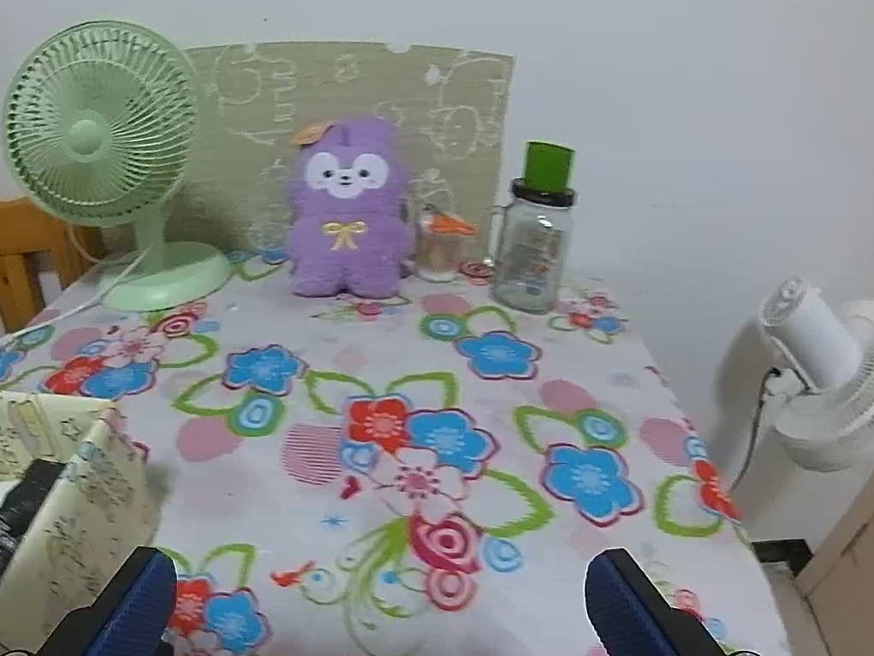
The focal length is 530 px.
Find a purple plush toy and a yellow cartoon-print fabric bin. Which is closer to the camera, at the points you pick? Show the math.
Purple plush toy: pixel (347, 239), depth: about 54.2 cm
Yellow cartoon-print fabric bin: pixel (95, 517), depth: about 23.2 cm
Depths: 23.2 < 54.2
Closer: yellow cartoon-print fabric bin
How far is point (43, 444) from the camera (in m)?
0.27
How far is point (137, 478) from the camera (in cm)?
28.1
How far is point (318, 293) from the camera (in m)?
0.57
